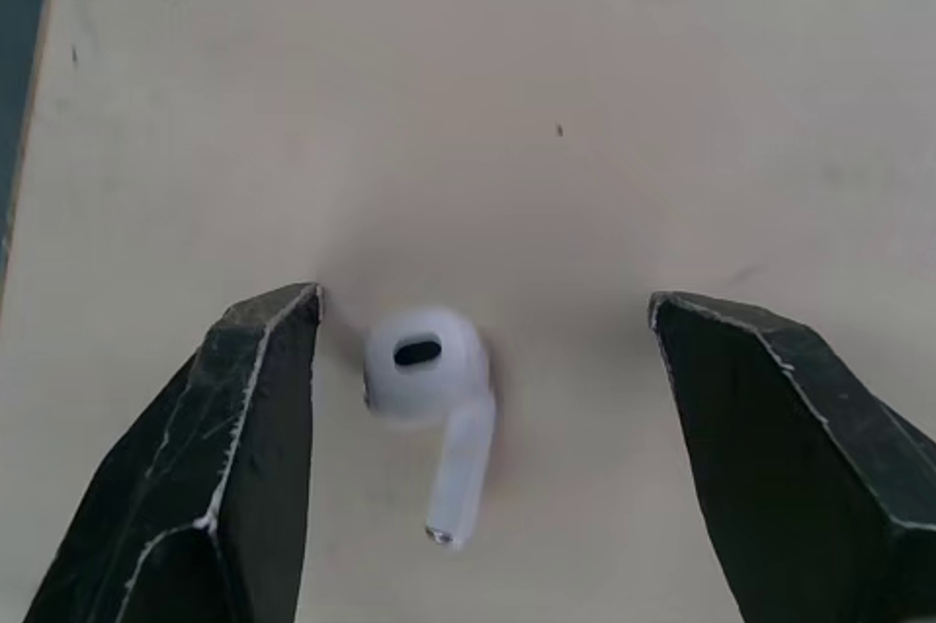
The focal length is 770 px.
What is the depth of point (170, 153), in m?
0.106
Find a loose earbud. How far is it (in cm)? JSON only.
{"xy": [425, 397], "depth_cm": 9.9}
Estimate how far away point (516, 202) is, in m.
0.104
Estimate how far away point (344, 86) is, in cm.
10.5
